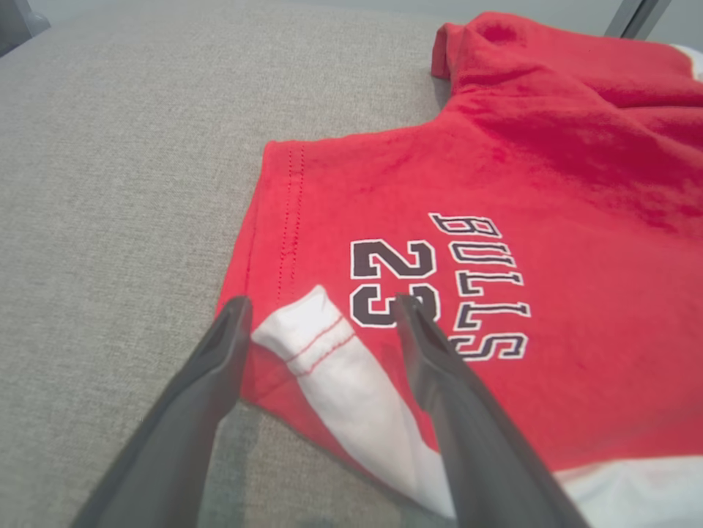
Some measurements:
(1) Is the surface at (0, 304) or the surface at (466, 440) the nearer one?
Solution: The surface at (466, 440) is closest.
(2) Is the surface at (279, 395) or the surface at (663, 252) the nearer one?
Solution: The surface at (279, 395) is closest.
(3) Is the surface at (236, 248) or the surface at (428, 358) the nearer one?
Solution: The surface at (428, 358) is closest.
